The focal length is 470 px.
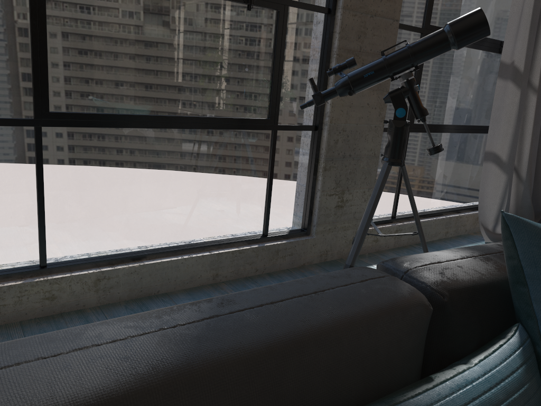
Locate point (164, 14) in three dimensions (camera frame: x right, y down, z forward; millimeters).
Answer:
(-460, -815, 2023)

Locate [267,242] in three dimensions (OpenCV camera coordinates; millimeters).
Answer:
(-19, 222, 2639)

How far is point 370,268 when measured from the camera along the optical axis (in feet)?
3.28

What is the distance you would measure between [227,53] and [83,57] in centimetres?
67

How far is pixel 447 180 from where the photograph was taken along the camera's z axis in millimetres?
3538

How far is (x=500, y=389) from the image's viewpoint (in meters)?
0.81

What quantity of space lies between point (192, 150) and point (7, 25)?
898 mm

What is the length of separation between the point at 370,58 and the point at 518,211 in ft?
6.03

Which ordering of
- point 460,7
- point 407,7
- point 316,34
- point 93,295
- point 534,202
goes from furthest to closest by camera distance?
point 534,202 → point 460,7 → point 407,7 → point 316,34 → point 93,295

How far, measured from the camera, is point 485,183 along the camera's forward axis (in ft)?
11.5

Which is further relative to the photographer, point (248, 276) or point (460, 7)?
point (460, 7)

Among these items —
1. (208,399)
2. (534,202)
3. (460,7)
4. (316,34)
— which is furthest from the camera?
(534,202)

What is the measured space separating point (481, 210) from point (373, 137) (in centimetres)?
128

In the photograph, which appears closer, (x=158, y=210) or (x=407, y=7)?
(x=158, y=210)

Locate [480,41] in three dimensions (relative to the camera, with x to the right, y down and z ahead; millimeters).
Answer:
(1486, -1142, 3316)

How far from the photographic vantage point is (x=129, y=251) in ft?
7.27

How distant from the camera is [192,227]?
238cm

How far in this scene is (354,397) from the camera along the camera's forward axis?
76 cm

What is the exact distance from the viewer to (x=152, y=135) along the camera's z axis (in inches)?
84.0

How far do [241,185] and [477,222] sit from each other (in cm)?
228

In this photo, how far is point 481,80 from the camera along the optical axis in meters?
3.45

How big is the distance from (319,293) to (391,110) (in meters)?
2.37

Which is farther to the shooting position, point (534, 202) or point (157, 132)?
point (534, 202)
